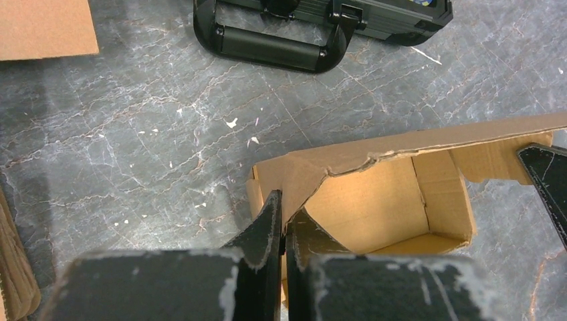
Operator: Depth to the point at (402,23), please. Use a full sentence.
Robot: In camera coordinates, the point at (402,23) has a depth of 0.272 m.
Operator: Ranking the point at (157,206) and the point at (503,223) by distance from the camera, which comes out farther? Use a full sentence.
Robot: Looking at the point at (157,206) and the point at (503,223), the one further back is the point at (503,223).
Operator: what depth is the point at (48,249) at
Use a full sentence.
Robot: Along the camera's viewing axis, the point at (48,249) is 0.212 m out.
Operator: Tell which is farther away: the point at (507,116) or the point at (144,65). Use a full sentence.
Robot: Ranking the point at (507,116) and the point at (144,65) by depth, the farther comes out as the point at (507,116).
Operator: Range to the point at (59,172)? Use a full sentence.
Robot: Seen from the camera, the point at (59,172) lies at a depth of 0.221 m.
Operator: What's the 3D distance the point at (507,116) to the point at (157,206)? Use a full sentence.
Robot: The distance from the point at (507,116) to the point at (157,206) is 0.407 m.
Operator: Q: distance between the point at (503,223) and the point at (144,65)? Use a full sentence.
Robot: The straight-line distance between the point at (503,223) and the point at (144,65) is 0.408 m.
